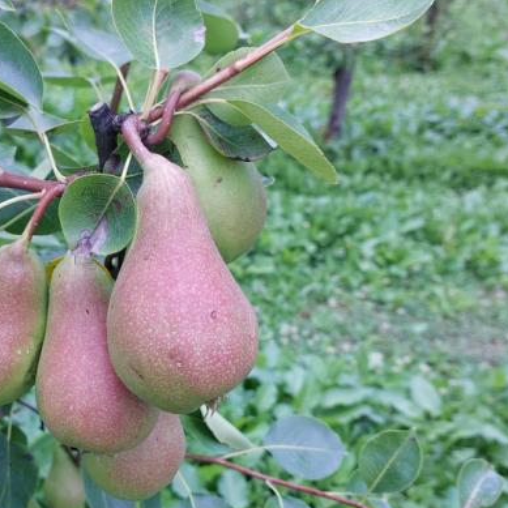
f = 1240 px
Looking at this photo, what's the depth of the cluster of pears?

53.3 cm

Give me the depth of the red blushed pear seen at (178, 299).

49.5 cm

What's the depth to the point at (213, 376)?

49.2 cm

